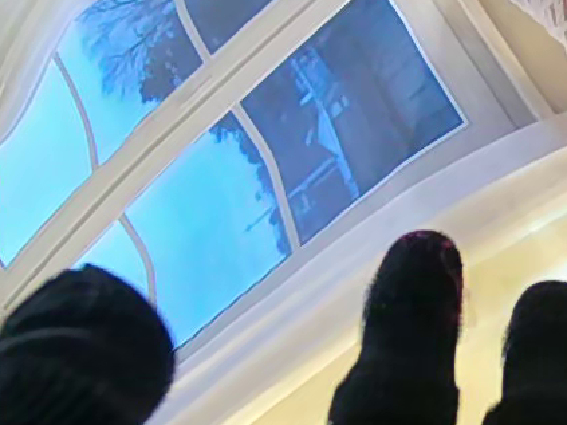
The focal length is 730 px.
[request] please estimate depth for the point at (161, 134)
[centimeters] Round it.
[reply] 94 cm
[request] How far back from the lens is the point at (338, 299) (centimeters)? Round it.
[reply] 72 cm
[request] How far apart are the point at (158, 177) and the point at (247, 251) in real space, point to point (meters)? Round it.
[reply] 0.17 m
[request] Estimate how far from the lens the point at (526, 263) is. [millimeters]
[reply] 643 mm
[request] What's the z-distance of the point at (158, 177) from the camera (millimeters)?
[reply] 923 mm
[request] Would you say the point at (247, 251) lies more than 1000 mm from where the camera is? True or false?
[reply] False
